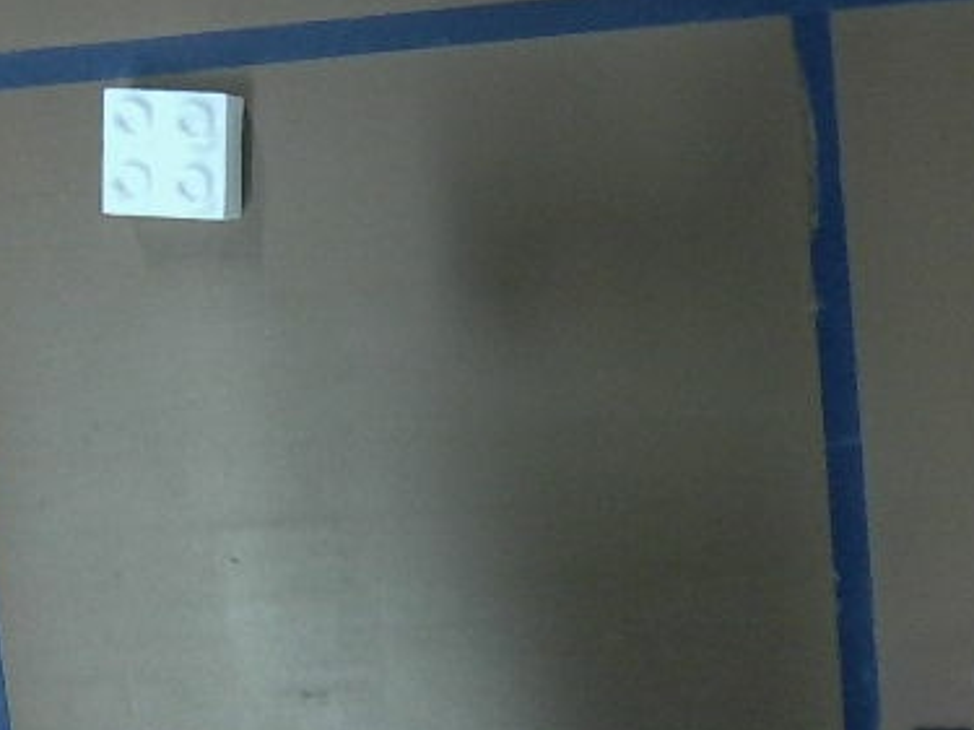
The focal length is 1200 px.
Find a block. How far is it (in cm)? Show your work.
Position in the image: (167, 138)
Endpoints: (105, 152), (240, 157)
Size in pixels = √((240 - 105)² + (157 - 152)²) = 135 px
True size ≈ 3.4 cm
Depth = focal length × true size / size in pixels = 1200 × 3.4 / 135 = 30.2 cm
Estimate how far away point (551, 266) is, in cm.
32.4
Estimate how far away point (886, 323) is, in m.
0.322
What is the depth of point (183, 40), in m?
0.323
